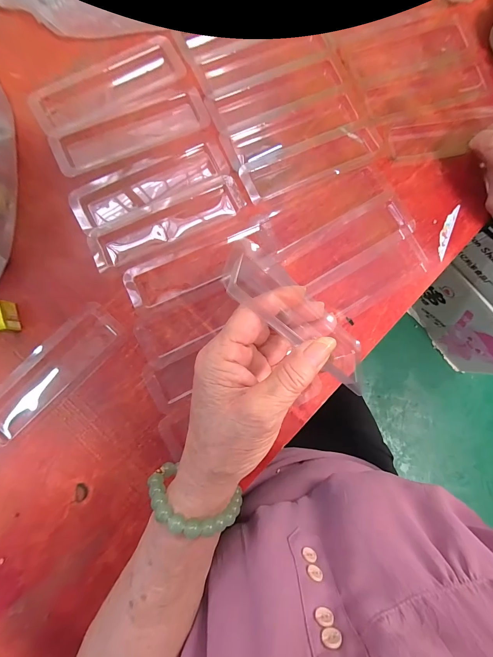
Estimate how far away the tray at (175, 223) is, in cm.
26.8
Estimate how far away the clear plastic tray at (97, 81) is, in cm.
27.3
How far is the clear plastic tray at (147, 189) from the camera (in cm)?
27.1
